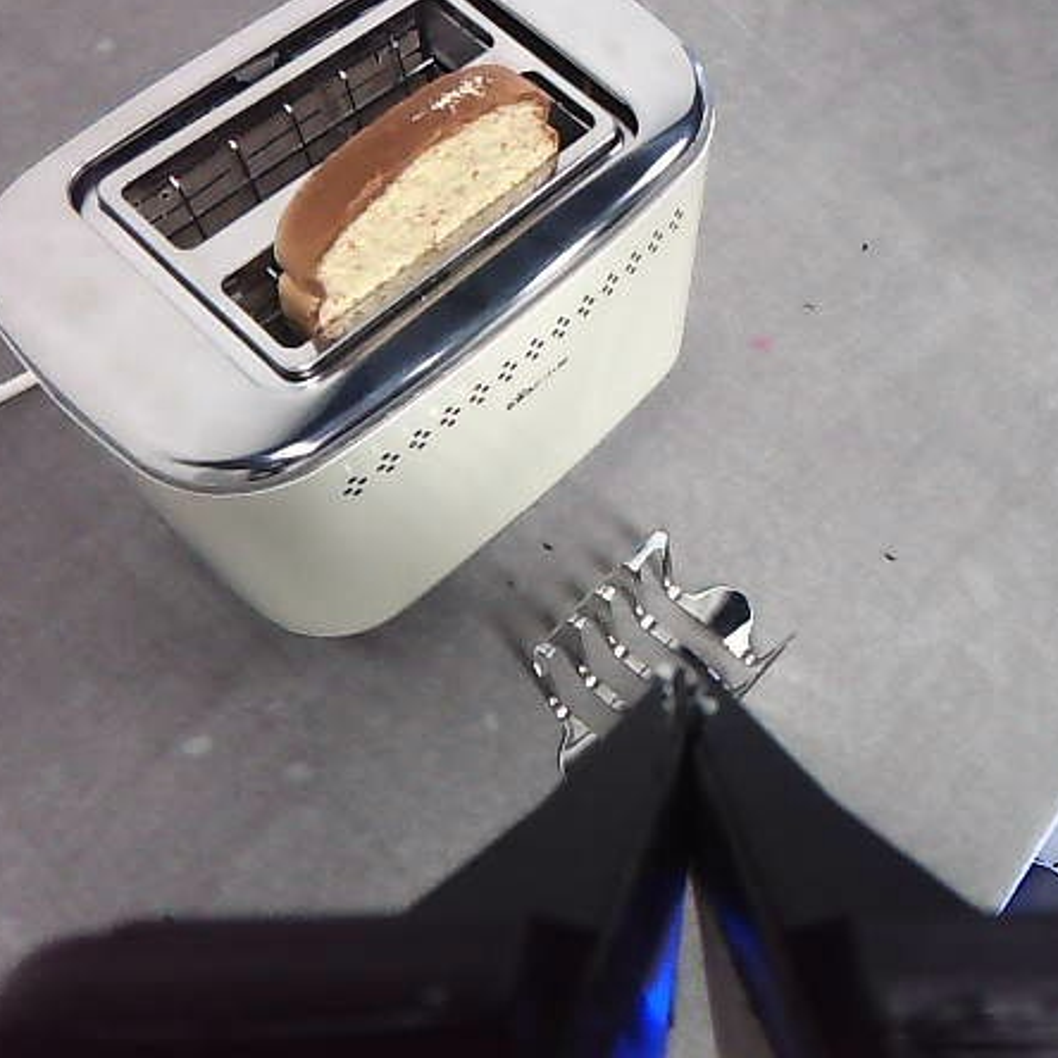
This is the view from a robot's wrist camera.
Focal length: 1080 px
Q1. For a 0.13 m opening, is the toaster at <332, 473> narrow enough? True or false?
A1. False

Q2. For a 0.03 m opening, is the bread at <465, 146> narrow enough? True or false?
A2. False

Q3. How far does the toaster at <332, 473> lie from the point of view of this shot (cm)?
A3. 35.1 cm.

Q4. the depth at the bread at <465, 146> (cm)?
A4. The bread at <465, 146> sits about 33.7 cm away.

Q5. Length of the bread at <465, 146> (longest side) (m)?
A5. It's 0.104 m long.

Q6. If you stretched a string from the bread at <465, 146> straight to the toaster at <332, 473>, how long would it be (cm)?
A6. Somewhere around 11.2 cm.

